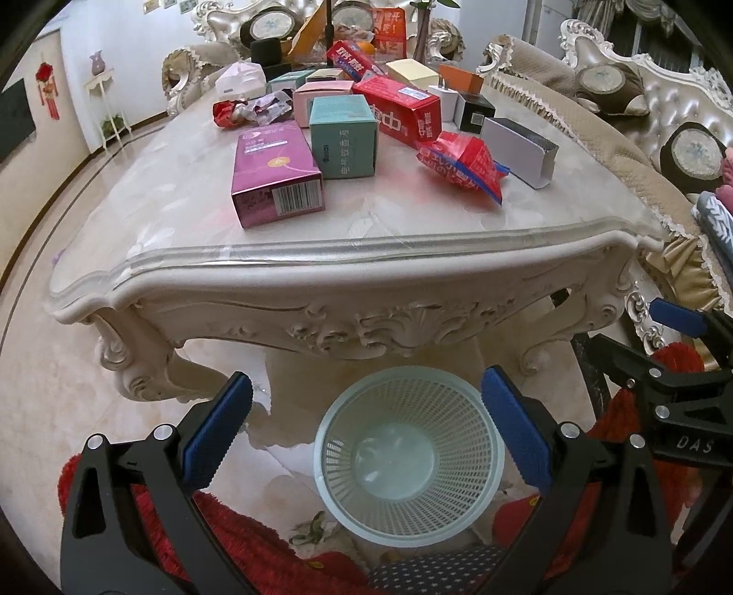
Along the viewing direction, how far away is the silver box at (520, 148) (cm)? Estimated at 20.1 cm.
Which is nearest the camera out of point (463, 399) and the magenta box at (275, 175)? The magenta box at (275, 175), it seems.
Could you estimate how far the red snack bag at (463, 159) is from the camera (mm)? Around 168 mm.
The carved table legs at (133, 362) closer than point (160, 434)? No.
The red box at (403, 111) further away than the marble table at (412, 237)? Yes.
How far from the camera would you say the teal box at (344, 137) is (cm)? That's 17.3 cm.
